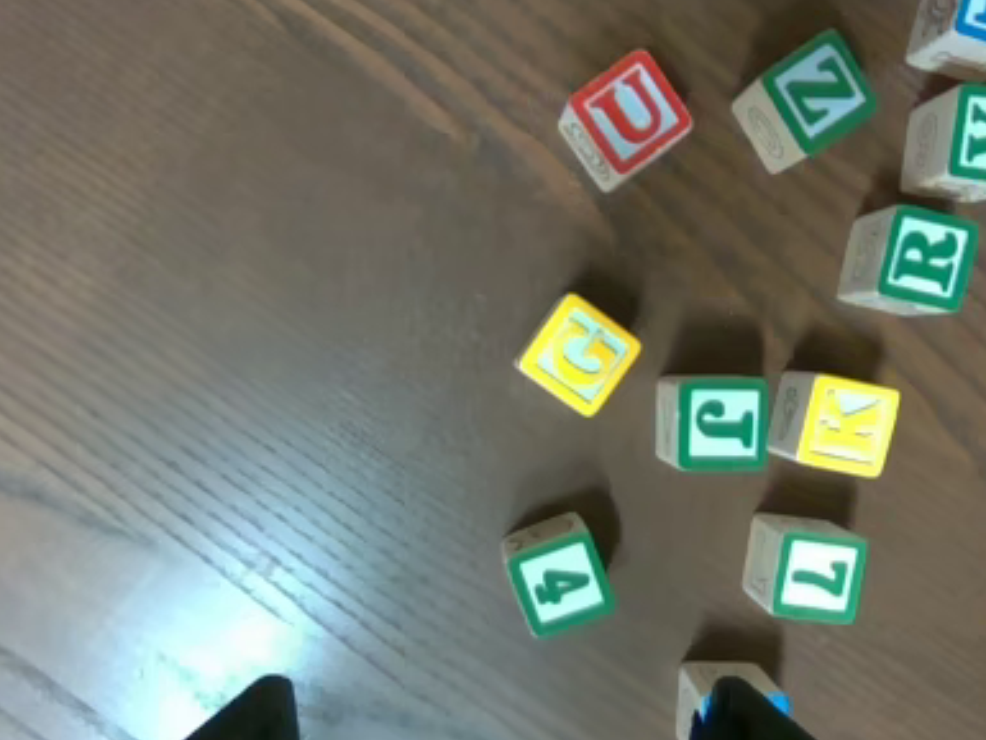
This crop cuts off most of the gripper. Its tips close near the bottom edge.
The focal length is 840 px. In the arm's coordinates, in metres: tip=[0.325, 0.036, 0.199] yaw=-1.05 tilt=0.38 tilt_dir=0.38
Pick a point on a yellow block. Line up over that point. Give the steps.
Yellow block: pixel (580, 354)
Spot straight below the gripper: (455, 480)
Error right in the picture ≈ 0.038 m
Error up in the picture ≈ 0.045 m
Picture right, in the arm's axes = (cos(yaw), sin(yaw)) = (cos(-1.05), sin(-1.05)) = (0.498, -0.867)
Picture up, in the arm's axes = (-sin(yaw), cos(yaw)) = (0.867, 0.498)
Move = error right × picture right + error up × picture up = 0.038 × (0.498, -0.867) + 0.045 × (0.867, 0.498) = (0.058, -0.011) m
New position = tip + move = (0.325, 0.036) + (0.058, -0.011) = (0.383, 0.025) m
Distance to move = √(0.058² + (-0.011)²) = 0.059 m
Lined up before moving (within 0.02 m)? 0.059 ≥ 0.02, so no
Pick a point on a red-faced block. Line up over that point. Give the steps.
Red-faced block: pixel (626, 119)
Spot straight below the gripper: (455, 480)
Error right in the picture ≈ 0.051 m
Error up in the picture ≈ 0.119 m
Picture right, in the arm's axes = (cos(yaw), sin(yaw)) = (cos(-1.05), sin(-1.05)) = (0.498, -0.867)
Picture up, in the arm's axes = (-sin(yaw), cos(yaw)) = (0.867, 0.498)
Move = error right × picture right + error up × picture up = 0.051 × (0.498, -0.867) + 0.119 × (0.867, 0.498) = (0.129, 0.015) m
New position = tip + move = (0.325, 0.036) + (0.129, 0.015) = (0.454, 0.051) m
Distance to move = √(0.129² + 0.015²) = 0.130 m
Lined up before moving (within 0.02 m)? 0.130 ≥ 0.02, so no
